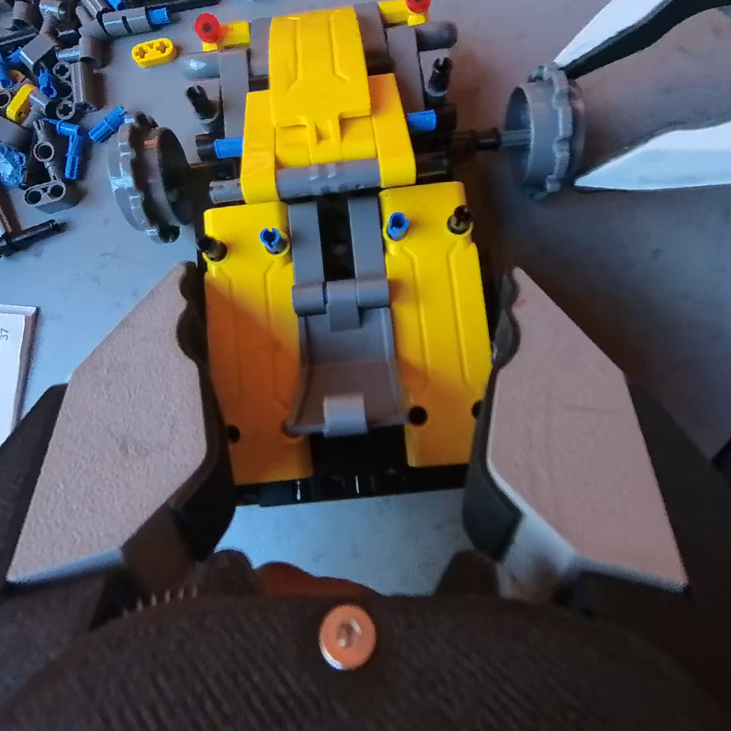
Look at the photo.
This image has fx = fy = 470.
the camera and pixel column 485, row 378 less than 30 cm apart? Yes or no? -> Yes.
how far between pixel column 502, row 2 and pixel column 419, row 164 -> 9.5 cm.
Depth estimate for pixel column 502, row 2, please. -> 16.0 cm.
